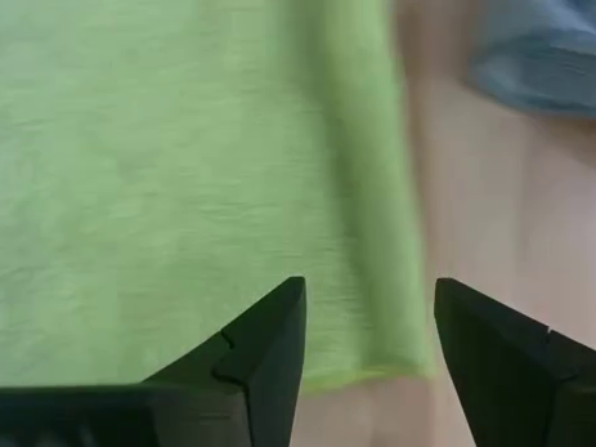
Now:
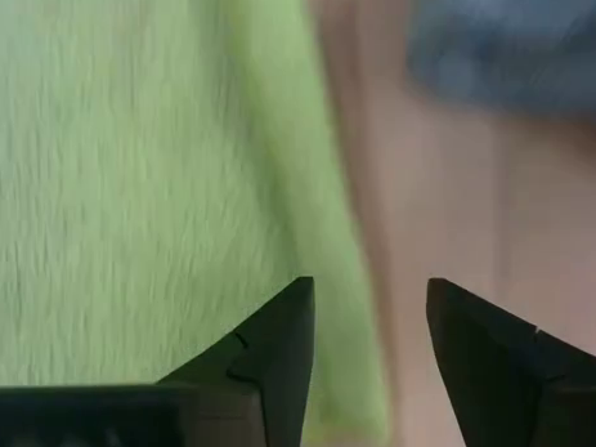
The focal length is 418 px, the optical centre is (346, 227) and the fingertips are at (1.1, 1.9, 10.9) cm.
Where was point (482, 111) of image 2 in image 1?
[518, 112]
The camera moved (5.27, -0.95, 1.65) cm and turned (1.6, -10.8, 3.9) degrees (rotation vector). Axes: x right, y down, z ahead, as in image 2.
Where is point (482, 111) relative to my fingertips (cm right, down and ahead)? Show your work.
Same point in image 1: (518, 112)
Lens distortion: small
Without the rotation = (518, 112) rotated by (-1.6, 10.8, -3.9) degrees = (608, 98)
Shift in x = 608 − 482 = 126 px
Pixels from centre = 608 − 346 = 262 px
Depth = (focal length × move right − pixels from centre × move ahead) / shift = (418 × 5.27 − 262 × 1.65) / 126 = (2202.86 − 432.3) / 126 = 1770.56 / 126 = 14.1 cm
Right of the camera = (x − centre x) × depth / focal length = (482 − 346) × 14.1 / 418 = 4.6 cm
Down from the camera = (y − centre y) × depth / focal length = (111 − 227) × 14.1 / 418 = -3.9 cm
From the fingertips = (right, down, depth) − fingertips = (4.6, -3.9, 14.1) − (1.1, 1.9, 10.9) = (3.5, -5.8, 3.2) cm
Would closing now pinch that exact spot? no
